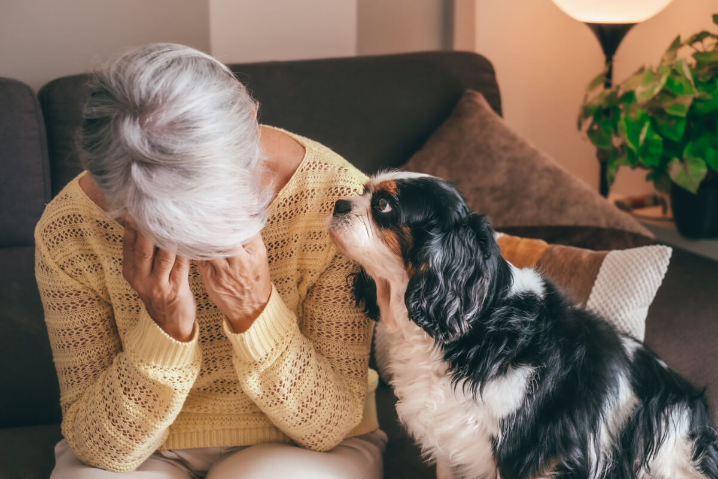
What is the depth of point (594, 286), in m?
1.37
